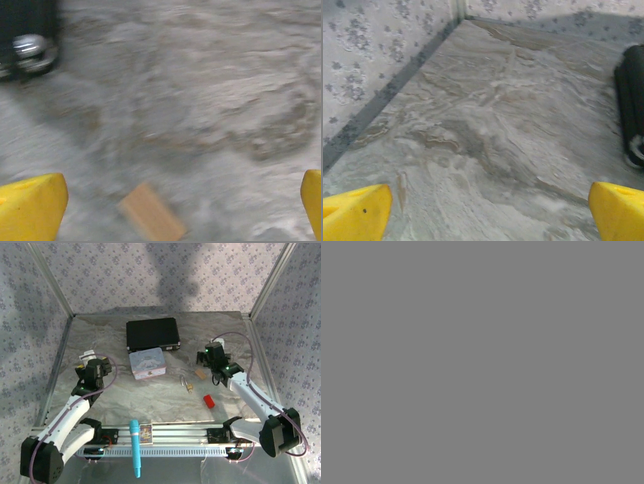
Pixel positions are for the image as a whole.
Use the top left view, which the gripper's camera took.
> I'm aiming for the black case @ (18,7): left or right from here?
Left.
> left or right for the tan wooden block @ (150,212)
Left.
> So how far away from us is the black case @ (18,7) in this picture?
About 246 millimetres.
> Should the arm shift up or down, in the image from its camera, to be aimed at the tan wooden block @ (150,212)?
Down.
